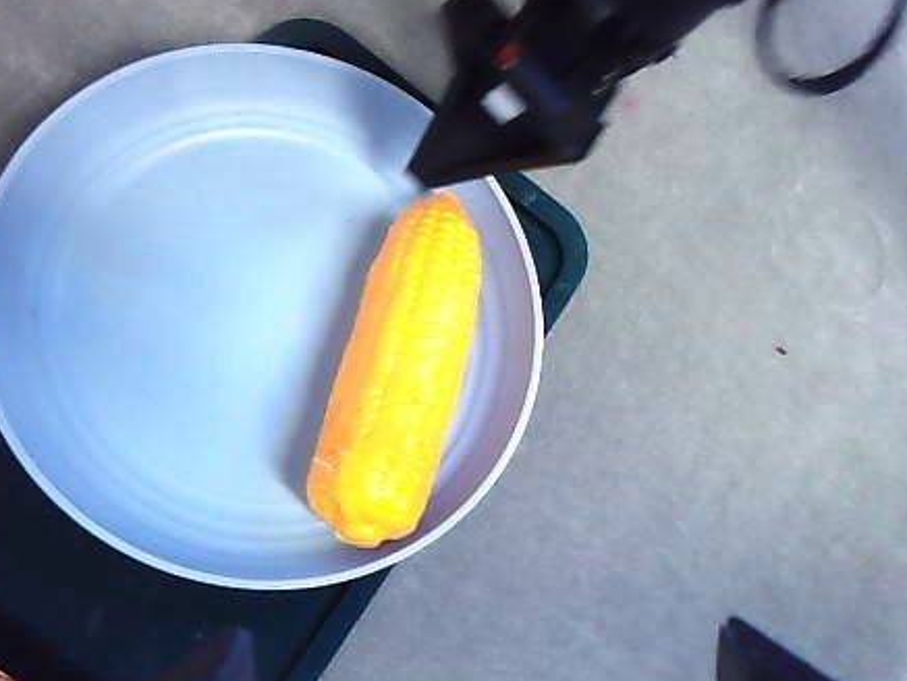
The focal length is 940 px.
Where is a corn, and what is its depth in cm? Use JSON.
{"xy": [403, 368], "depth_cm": 33.5}
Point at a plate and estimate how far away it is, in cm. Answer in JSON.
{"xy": [121, 300], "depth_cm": 35.0}
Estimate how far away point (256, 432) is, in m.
0.36
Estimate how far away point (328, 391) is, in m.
0.37
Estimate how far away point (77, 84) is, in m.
0.37
